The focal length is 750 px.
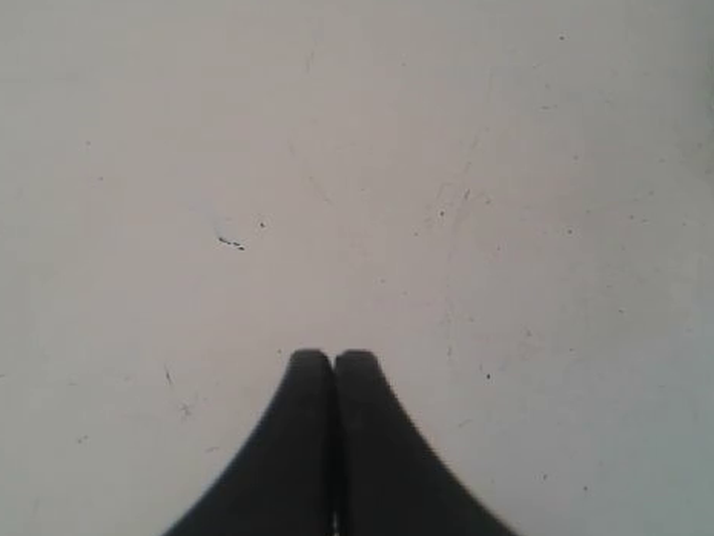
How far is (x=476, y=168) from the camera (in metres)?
0.345

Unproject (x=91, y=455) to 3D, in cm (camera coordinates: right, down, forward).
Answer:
(-8.8, 6.2, 25.4)

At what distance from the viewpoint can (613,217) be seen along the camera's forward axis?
0.321 meters

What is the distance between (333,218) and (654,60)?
0.686 feet

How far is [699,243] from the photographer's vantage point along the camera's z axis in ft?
1.016

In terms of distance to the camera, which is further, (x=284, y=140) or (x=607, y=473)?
(x=284, y=140)

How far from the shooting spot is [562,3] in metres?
0.453

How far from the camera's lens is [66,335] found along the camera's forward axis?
28.5 cm

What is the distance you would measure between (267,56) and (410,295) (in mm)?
194

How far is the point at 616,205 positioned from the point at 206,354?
182 mm

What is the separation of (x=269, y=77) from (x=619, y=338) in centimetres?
22.7

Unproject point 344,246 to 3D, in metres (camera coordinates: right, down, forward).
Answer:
(-0.005, -0.009, 0.311)

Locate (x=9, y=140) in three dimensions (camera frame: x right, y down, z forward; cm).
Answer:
(-17.2, -6.3, 36.6)

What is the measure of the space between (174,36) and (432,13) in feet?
0.510

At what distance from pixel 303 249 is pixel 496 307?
81 millimetres

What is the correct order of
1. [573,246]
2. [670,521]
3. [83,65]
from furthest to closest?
[83,65] → [573,246] → [670,521]

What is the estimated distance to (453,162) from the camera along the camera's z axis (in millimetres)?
349

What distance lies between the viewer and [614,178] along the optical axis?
0.339 meters

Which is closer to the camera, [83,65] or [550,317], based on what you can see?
[550,317]

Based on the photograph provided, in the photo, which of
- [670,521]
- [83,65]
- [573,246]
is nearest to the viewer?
[670,521]

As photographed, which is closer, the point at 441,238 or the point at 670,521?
the point at 670,521

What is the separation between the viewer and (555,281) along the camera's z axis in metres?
0.296

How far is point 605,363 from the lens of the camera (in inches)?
10.64
